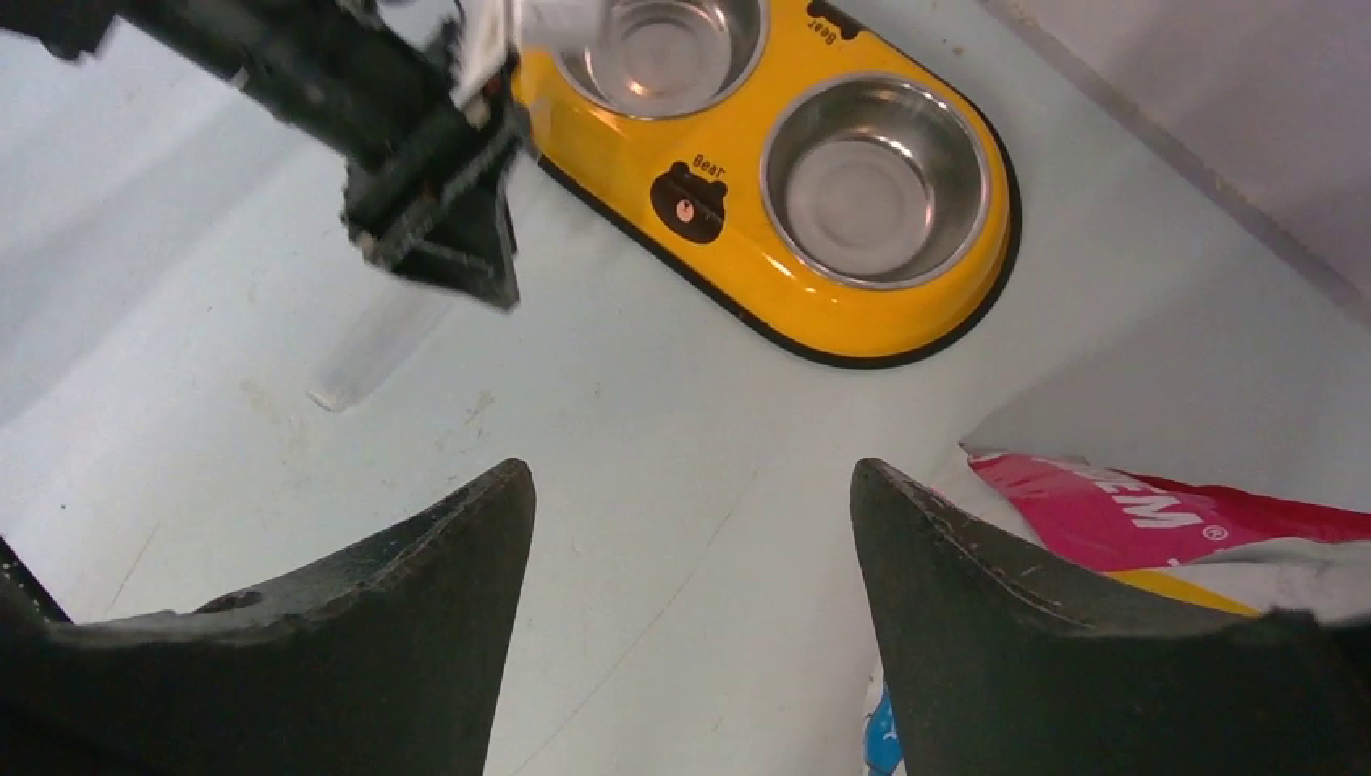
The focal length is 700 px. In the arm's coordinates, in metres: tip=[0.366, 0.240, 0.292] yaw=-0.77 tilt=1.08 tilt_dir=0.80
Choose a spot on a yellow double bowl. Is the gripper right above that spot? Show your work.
Yellow double bowl: pixel (744, 128)
Spot straight below the gripper: (691, 509)
Gap right in the picture ≈ 0.034 m
Gap up in the picture ≈ 0.226 m
Picture right, in the arm's axes = (cos(yaw), sin(yaw)) = (cos(-0.77), sin(-0.77)) = (0.718, -0.696)
Picture up, in the arm's axes = (-sin(yaw), cos(yaw)) = (0.696, 0.718)
Move = gap right · picture right + gap up · picture up = 0.034 · (0.718, -0.696) + 0.226 · (0.696, 0.718) = (0.182, 0.139) m
Goal = tip + move = (0.366, 0.240) + (0.182, 0.139) = (0.548, 0.379) m
Distance to move = √(0.182² + 0.139²) = 0.229 m
Lined up (within 0.02 m)? 0.229 ≥ 0.02, so no
